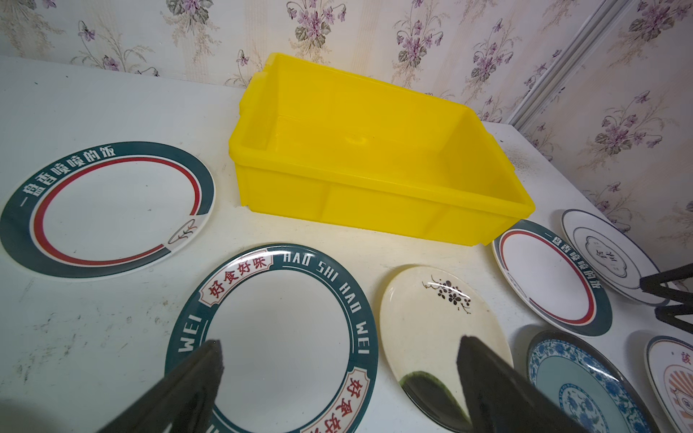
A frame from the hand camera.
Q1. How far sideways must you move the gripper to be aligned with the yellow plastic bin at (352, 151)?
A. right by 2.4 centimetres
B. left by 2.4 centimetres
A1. A

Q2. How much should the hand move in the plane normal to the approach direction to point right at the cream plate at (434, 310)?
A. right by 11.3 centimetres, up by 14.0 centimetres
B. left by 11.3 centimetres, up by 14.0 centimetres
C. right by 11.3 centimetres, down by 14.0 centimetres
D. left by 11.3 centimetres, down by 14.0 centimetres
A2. C

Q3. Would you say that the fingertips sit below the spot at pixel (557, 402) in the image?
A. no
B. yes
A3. A

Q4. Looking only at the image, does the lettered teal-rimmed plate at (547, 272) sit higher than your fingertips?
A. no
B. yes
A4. B

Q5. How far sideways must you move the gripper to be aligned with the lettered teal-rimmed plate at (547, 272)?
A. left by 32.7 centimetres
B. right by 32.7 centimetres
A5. B

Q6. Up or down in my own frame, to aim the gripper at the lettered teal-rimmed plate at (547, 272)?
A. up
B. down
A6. B

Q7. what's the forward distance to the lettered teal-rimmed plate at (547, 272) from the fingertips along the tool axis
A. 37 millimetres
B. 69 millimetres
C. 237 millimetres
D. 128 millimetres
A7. C

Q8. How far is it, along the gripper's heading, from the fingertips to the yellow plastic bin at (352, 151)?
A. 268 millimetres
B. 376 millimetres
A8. B

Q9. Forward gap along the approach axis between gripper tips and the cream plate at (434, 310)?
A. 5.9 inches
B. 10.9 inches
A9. A

